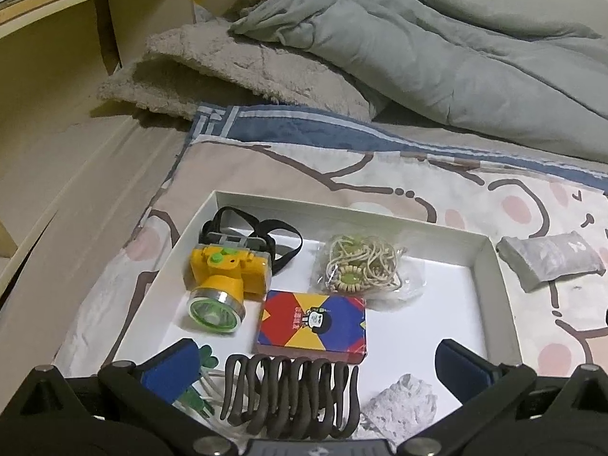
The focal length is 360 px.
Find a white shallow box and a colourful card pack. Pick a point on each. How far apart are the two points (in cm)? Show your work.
White shallow box: pixel (462, 303), depth ≈ 35.7 cm
Colourful card pack: pixel (300, 325), depth ≈ 30.2 cm
Gap across the image ≈ 16.9 cm
Depth gap = 35.7 − 30.2 = 5.5 cm
Straight-line distance = √(gap across the image² + depth gap²) = √(16.9² + 5.5²) = 17.8 cm
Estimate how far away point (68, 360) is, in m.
0.250
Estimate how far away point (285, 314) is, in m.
0.310
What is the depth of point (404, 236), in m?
0.384
